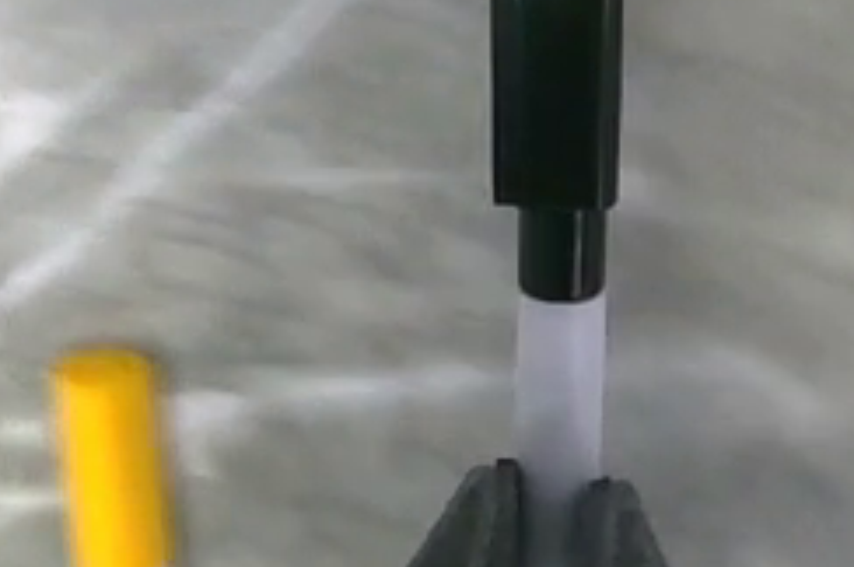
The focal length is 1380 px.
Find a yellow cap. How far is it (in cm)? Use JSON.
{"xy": [106, 386], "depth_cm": 16.9}
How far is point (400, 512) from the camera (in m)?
0.194
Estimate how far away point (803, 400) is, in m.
0.202
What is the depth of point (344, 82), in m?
0.168
